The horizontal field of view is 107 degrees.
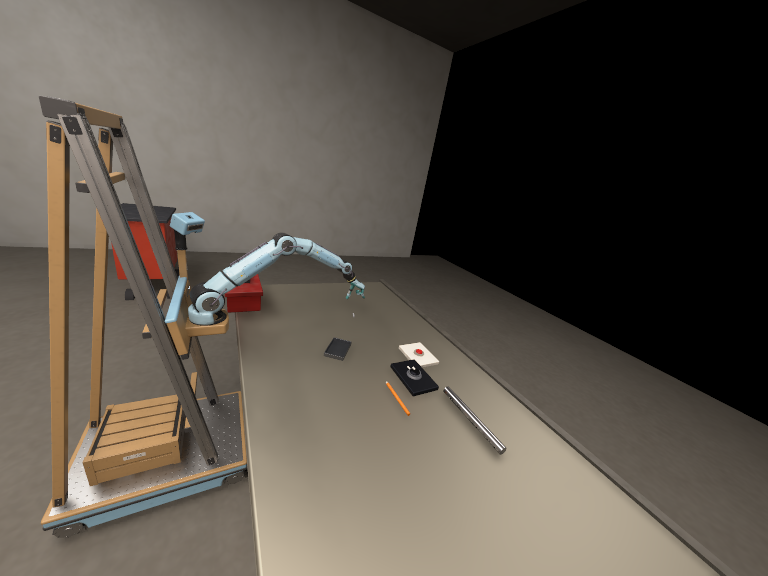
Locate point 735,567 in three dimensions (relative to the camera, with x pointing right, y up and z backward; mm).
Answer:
(1990, -1582, -1611)

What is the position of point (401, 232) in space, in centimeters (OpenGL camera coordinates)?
(39.2, 124.4, -638.1)

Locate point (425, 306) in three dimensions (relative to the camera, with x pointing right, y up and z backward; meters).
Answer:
(0.619, -0.276, -4.247)

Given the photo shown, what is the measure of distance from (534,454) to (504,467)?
0.17 m

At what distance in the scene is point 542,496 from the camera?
3.122 ft

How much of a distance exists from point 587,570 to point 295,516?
81.1 centimetres

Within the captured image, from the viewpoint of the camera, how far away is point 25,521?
127.2cm

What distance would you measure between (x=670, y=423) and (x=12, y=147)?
7.77 metres

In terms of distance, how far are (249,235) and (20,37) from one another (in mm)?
3071

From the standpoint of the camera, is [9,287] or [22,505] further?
[9,287]

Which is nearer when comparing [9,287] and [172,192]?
[9,287]

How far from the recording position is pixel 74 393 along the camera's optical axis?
1.90 m

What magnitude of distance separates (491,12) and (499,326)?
4.36 meters

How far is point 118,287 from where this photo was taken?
10.630ft

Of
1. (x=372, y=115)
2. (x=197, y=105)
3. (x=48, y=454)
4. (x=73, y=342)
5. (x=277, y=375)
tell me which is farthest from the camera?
(x=372, y=115)

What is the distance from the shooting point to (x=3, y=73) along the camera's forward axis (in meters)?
3.16

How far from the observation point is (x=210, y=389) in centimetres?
175.0

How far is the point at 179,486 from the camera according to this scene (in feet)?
4.54

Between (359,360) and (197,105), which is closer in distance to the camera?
(359,360)

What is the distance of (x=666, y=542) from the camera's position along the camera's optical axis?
2.896 feet

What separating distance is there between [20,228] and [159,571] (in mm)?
4926

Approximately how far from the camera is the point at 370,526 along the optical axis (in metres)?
0.78

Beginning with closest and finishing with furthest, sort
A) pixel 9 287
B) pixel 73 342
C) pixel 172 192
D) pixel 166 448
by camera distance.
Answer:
pixel 166 448, pixel 73 342, pixel 9 287, pixel 172 192
